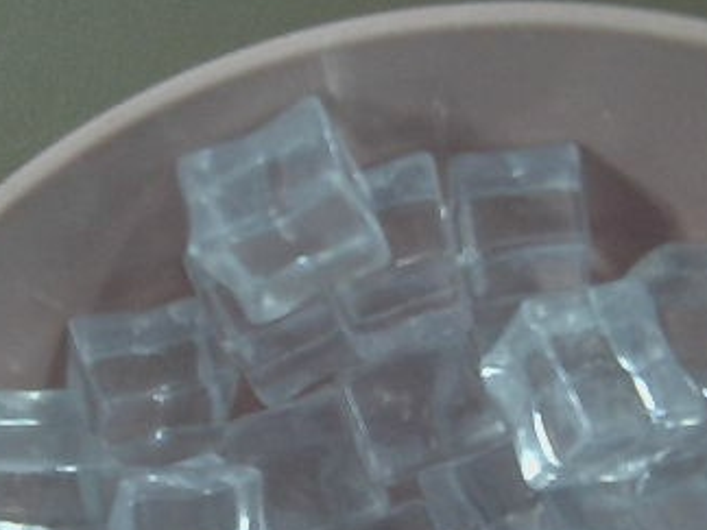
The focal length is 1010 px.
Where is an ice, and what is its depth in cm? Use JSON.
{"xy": [282, 225], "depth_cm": 15.1}
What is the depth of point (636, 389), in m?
0.15
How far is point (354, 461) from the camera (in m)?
0.16
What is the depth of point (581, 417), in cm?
15.3
